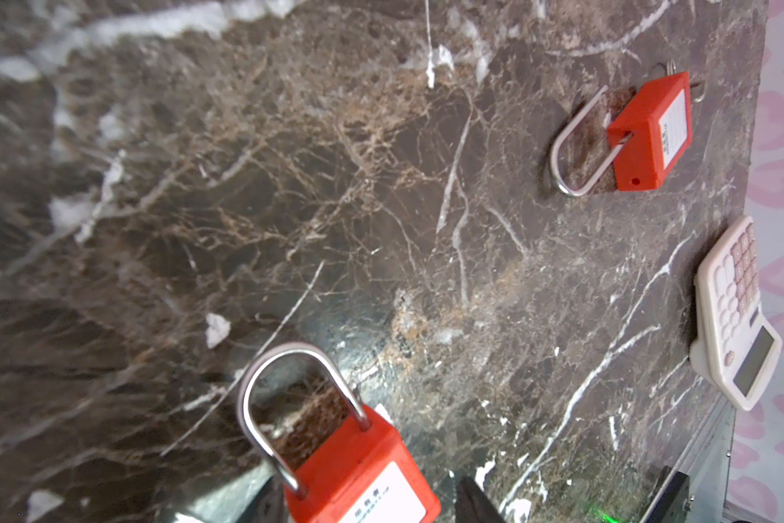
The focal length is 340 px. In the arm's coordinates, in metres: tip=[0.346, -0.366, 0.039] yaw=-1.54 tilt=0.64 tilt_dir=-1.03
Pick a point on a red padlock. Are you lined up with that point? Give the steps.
Red padlock: at (369, 513)
Where the gripper would land if lowered straight down: (346, 477)
Gap right in the picture ≈ 0.007 m
Gap up in the picture ≈ -0.014 m
Picture right, in the arm's axes = (cos(yaw), sin(yaw)) = (cos(-1.54), sin(-1.54)) = (0.031, -1.000)
Picture up, in the arm's axes = (-sin(yaw), cos(yaw)) = (1.000, 0.031)
Move = gap right × picture right + gap up × picture up = 0.007 × (0.031, -1.000) + (-0.014) × (1.000, 0.031) = (-0.014, -0.007) m
Goal = tip + move = (0.346, -0.366) + (-0.014, -0.007) = (0.332, -0.373) m
Length of the move = √((-0.014)² + (-0.007)²) = 0.016 m
Lined up (within 0.02 m)? 0.016 < 0.02, so yes
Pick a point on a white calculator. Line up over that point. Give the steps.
White calculator: at (735, 314)
Where the gripper would land if lowered straight down: (346, 477)
Gap right in the picture ≈ 0.417 m
Gap up in the picture ≈ -0.001 m
Picture right, in the arm's axes = (cos(yaw), sin(yaw)) = (cos(-1.54), sin(-1.54)) = (0.031, -1.000)
Picture up, in the arm's axes = (-sin(yaw), cos(yaw)) = (1.000, 0.031)
Move = gap right × picture right + gap up × picture up = 0.417 × (0.031, -1.000) + (-0.001) × (1.000, 0.031) = (0.012, -0.417) m
Goal = tip + move = (0.346, -0.366) + (0.012, -0.417) = (0.358, -0.783) m
Length of the move = √(0.012² + (-0.417)²) = 0.417 m
Lined up before the move (within 0.02 m)? 0.417 ≥ 0.02, so no
